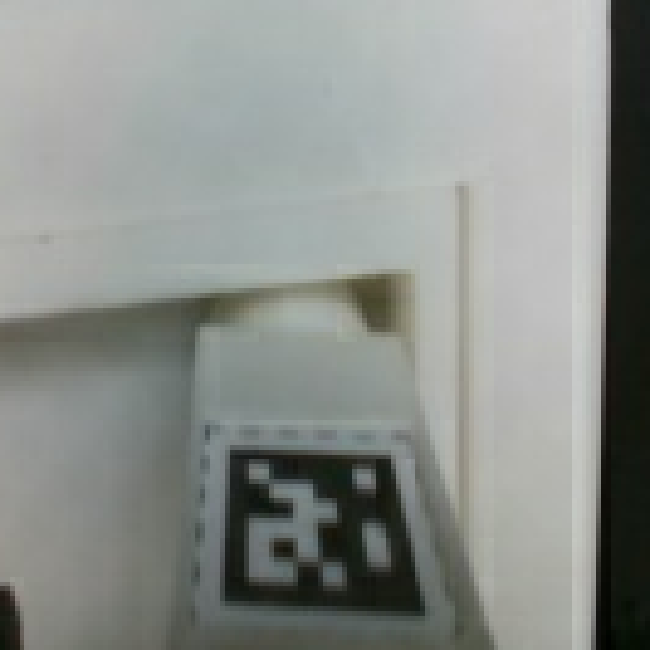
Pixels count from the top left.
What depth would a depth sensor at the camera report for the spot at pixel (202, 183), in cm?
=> 11.1 cm, roughly.
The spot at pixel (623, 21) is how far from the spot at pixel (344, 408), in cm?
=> Estimated: 7.3 cm.
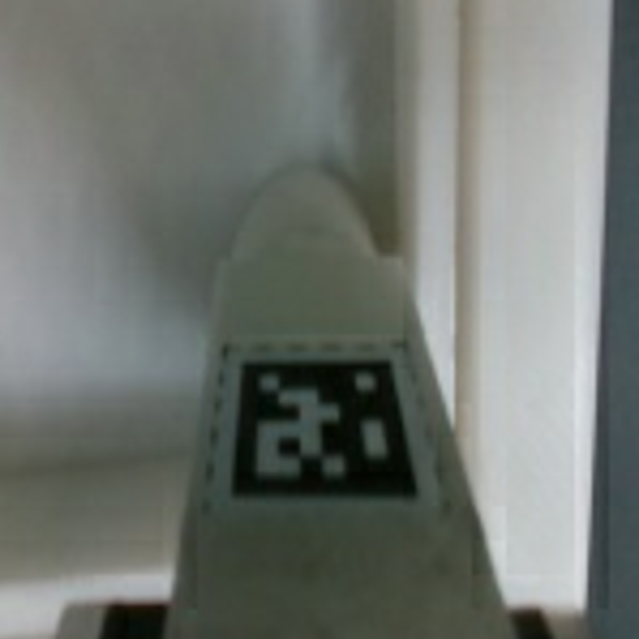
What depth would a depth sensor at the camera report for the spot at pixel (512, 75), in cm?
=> 11.1 cm, roughly.
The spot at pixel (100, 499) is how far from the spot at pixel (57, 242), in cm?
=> Estimated: 3.1 cm.
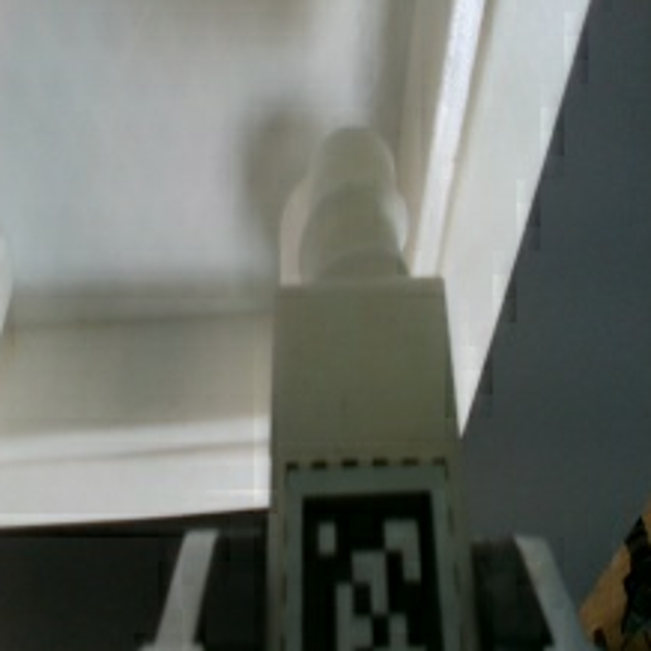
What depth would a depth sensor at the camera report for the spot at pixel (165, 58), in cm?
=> 12.1 cm, roughly.
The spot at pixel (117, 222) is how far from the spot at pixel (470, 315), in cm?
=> Estimated: 10.6 cm.
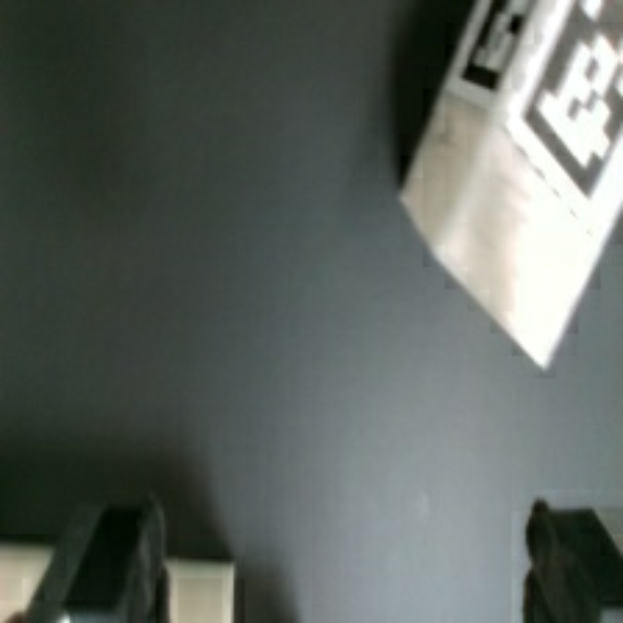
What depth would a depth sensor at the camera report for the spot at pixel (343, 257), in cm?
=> 11.9 cm, roughly.
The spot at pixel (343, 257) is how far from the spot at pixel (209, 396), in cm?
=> Estimated: 4.3 cm.
